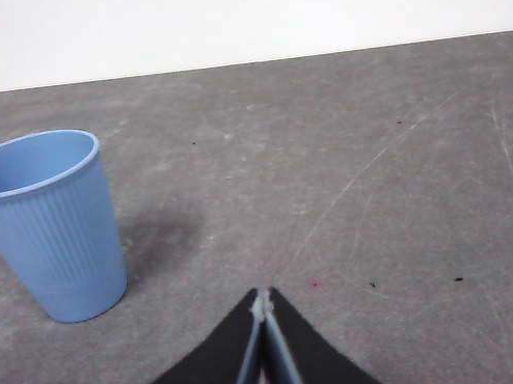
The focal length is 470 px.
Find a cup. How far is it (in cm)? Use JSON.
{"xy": [34, 190], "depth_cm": 24.5}
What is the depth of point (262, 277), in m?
0.318
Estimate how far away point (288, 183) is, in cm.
41.5
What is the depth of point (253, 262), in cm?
33.3
